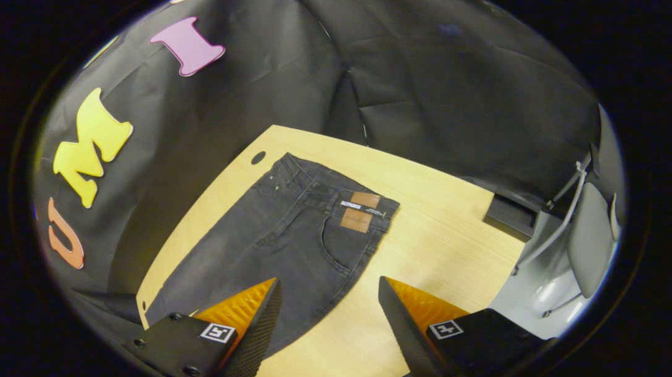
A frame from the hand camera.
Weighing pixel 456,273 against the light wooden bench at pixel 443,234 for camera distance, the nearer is pixel 456,273.
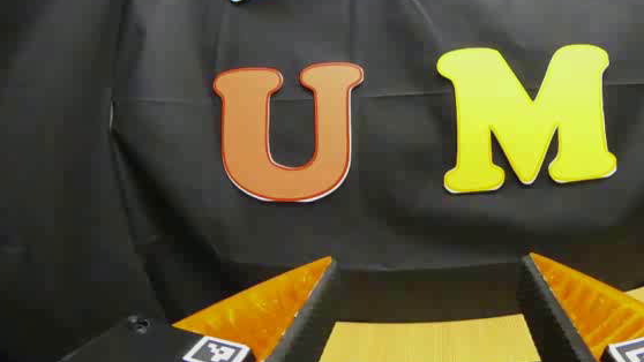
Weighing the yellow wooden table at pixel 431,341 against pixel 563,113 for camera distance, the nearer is pixel 563,113.
